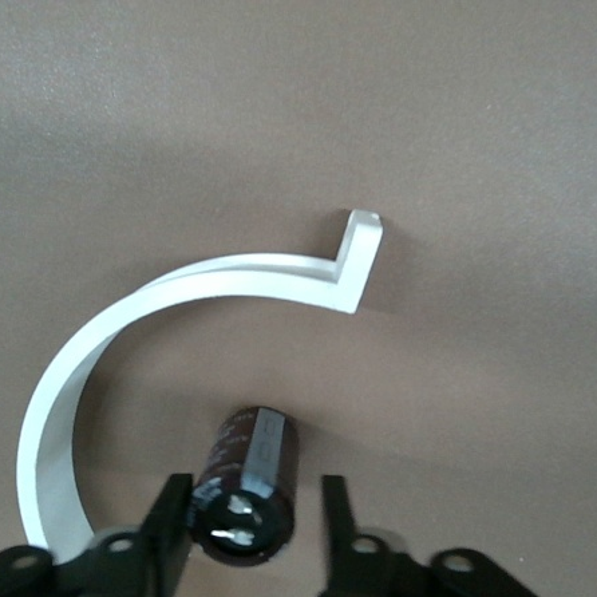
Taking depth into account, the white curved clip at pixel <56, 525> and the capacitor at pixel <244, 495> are 8.4 cm apart.
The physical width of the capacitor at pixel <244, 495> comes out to 2.7 cm.
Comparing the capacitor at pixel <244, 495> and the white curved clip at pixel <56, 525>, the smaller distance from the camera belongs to the capacitor.
